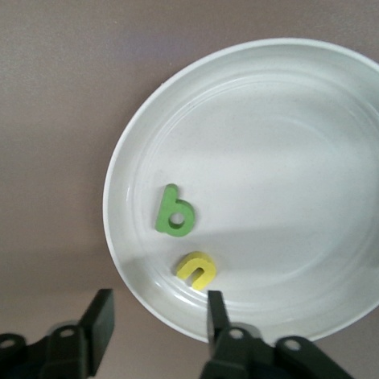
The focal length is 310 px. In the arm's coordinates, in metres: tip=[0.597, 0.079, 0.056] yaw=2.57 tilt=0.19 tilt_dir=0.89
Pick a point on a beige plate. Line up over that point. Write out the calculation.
Beige plate: at (373, 129)
Where the gripper would land: (167, 256)
Error right in the picture ≈ 0.125 m
Error up in the picture ≈ 0.086 m
Picture right, in the arm's axes = (cos(yaw), sin(yaw)) = (cos(2.57), sin(2.57)) = (-0.841, 0.541)
Picture up, in the arm's axes = (-sin(yaw), cos(yaw)) = (-0.541, -0.841)
Move = error right × picture right + error up × picture up = 0.125 × (-0.841, 0.541) + 0.086 × (-0.541, -0.841) = (-0.152, -0.005) m
Target = tip + move = (0.597, 0.079) + (-0.152, -0.005) = (0.445, 0.074) m
Distance to move = √((-0.152)² + (-0.005)²) = 0.152 m
Lined up before moving (within 0.02 m)? 0.152 ≥ 0.02, so no
